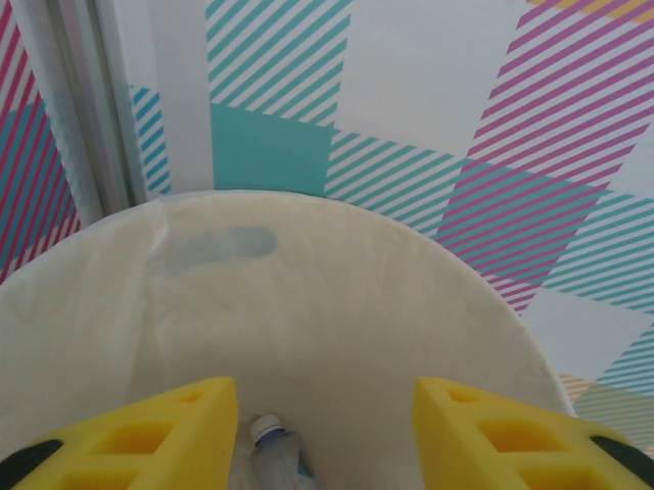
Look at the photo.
From the hand's current position, the bottle is to the left.
The side-to-side move that centers the gripper on the bin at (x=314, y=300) is six millimetres left.
Ignoring sideways offset, the bottle is ahead of the fingertips along the gripper's axis by one hundred eighty-six millimetres.
Aligning the fingers with the bottle, as seen in the wrist camera, takes a vertical move of two hundred ninety millimetres down.
